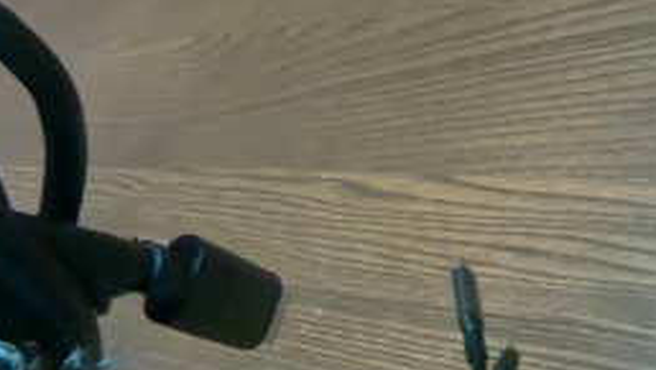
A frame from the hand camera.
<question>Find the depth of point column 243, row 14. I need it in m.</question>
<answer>Point column 243, row 14 sits about 0.667 metres away.</answer>
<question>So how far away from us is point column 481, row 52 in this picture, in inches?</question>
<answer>I'd estimate 19.2 inches.</answer>
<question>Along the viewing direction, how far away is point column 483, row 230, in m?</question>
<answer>Around 0.423 metres.</answer>
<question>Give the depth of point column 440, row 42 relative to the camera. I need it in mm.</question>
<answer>Somewhere near 514 millimetres.</answer>
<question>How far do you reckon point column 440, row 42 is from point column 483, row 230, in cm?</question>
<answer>It comes to 14.5 centimetres.</answer>
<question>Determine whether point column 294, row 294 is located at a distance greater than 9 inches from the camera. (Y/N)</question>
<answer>Y.</answer>
